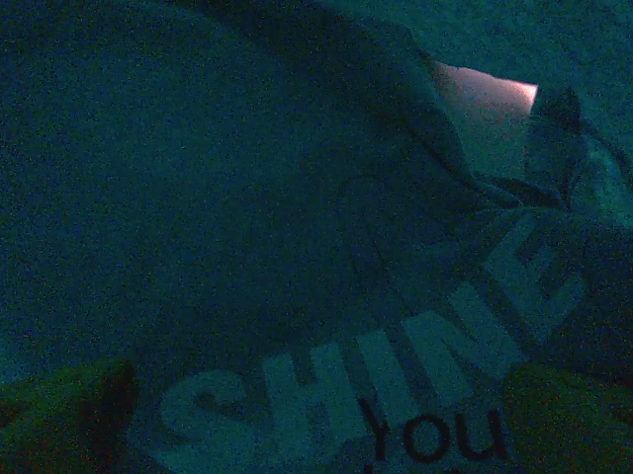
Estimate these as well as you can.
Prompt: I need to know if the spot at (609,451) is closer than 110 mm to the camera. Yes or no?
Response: Yes

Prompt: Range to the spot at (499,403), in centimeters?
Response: 9.4

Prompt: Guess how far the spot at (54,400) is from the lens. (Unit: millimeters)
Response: 69

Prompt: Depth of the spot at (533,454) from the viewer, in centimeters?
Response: 8.2

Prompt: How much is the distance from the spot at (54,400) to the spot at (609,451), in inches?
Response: 3.7

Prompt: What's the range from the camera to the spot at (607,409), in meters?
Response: 0.068

